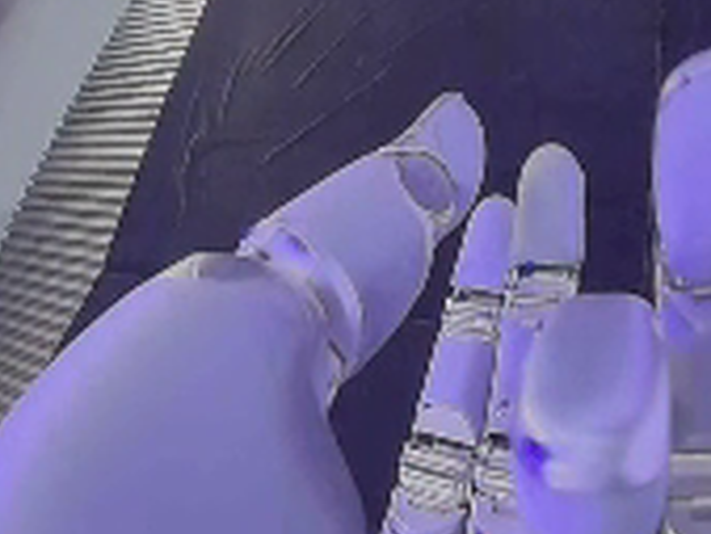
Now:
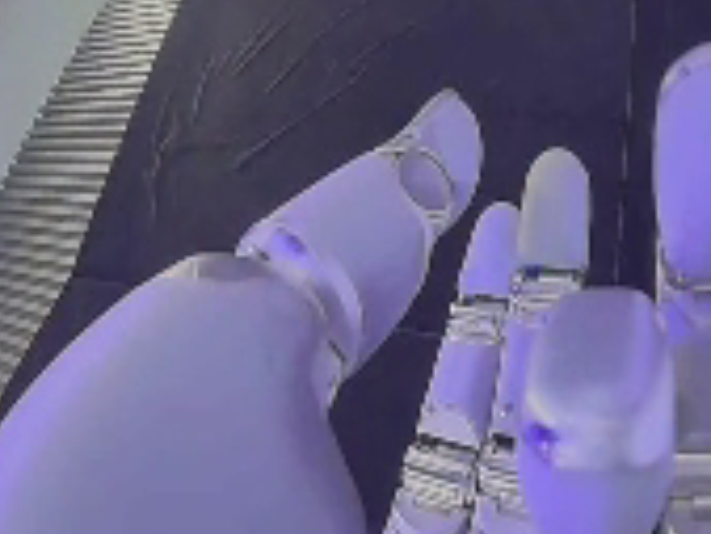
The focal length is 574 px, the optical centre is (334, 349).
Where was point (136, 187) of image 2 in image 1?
[166, 182]
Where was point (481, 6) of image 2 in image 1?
[508, 0]
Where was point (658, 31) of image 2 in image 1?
[684, 24]
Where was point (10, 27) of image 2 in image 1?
[37, 25]
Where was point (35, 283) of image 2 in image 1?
[68, 279]
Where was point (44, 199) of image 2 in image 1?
[73, 195]
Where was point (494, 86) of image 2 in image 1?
[519, 80]
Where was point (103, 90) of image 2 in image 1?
[131, 87]
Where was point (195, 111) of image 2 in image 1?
[225, 106]
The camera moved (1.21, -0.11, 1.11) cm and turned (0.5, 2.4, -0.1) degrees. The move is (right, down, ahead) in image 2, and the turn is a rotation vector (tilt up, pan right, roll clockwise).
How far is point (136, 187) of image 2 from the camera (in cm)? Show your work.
Same point in image 1: (166, 182)
Lens distortion: too large to triangulate
Estimated depth: about 115.3 cm
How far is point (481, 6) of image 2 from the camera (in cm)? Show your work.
Same point in image 1: (508, 0)
Lens distortion: too large to triangulate
Estimated depth: about 101.0 cm
